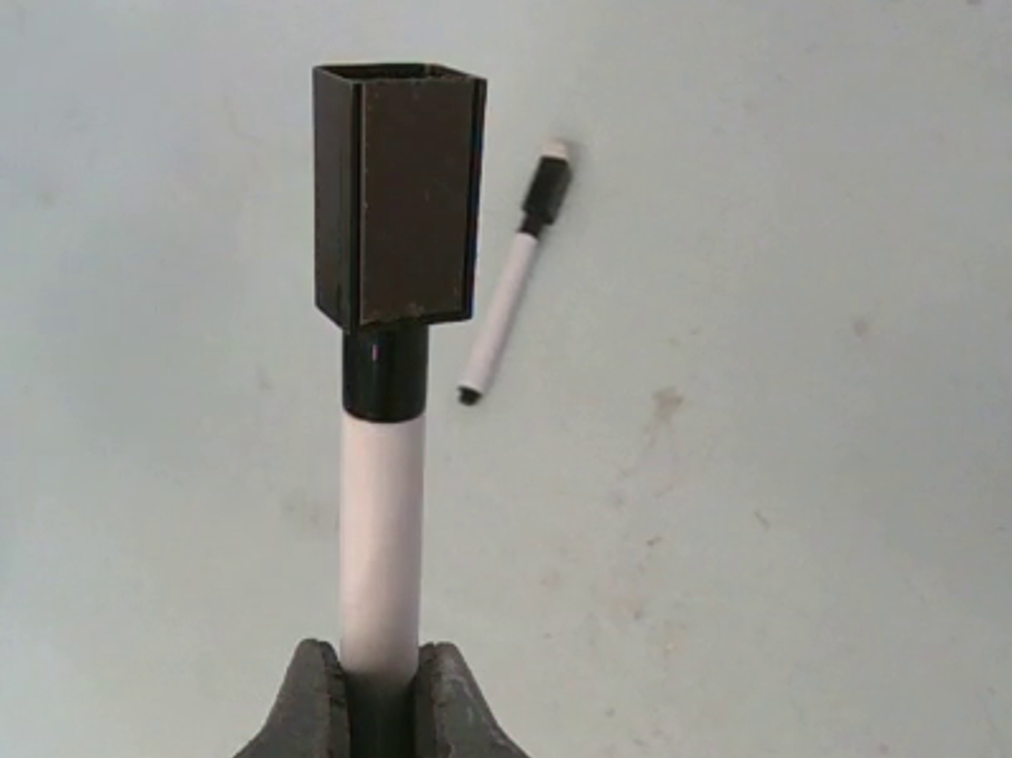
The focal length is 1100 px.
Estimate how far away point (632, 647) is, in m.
0.381
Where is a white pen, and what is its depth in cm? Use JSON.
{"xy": [551, 181], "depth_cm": 42.8}
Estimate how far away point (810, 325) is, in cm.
38.8
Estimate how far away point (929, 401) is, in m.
0.367
